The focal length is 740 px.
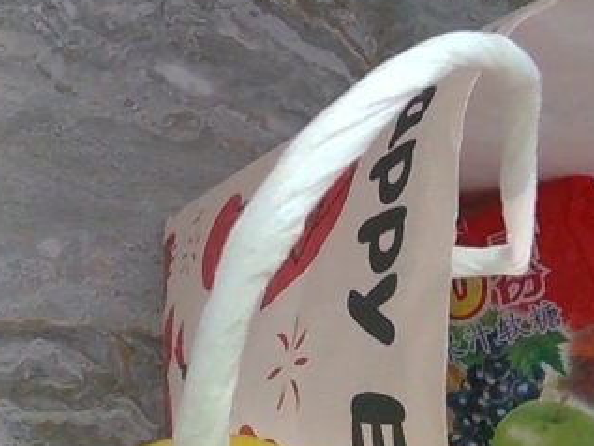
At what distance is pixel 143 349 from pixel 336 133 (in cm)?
29.7

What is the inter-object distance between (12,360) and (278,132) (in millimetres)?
180

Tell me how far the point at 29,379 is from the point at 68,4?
0.19 m

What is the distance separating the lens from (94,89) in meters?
0.37

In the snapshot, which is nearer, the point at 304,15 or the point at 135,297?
the point at 135,297

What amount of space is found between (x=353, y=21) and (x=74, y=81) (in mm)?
165

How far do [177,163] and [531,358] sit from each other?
0.666ft

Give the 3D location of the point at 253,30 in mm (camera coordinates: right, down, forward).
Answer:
(-24, -107, 406)

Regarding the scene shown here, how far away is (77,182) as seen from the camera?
35.8cm

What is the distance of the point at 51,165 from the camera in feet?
1.16

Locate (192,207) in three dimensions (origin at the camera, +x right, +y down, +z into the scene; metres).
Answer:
(-0.049, -0.007, 0.337)

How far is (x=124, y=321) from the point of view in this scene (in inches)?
13.89

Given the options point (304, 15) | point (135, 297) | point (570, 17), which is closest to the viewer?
point (570, 17)

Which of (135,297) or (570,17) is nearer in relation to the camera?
(570,17)

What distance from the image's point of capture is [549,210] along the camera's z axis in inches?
10.39

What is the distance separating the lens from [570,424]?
0.23 meters

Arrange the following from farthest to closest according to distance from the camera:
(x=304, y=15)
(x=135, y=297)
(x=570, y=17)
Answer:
(x=304, y=15)
(x=135, y=297)
(x=570, y=17)

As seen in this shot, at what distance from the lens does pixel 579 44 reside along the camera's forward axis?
0.629ft

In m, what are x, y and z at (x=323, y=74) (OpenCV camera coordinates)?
(0.014, -0.084, 0.415)

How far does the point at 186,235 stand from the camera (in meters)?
0.33

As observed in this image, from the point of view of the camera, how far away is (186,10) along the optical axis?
395 mm

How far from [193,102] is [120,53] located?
0.05 metres
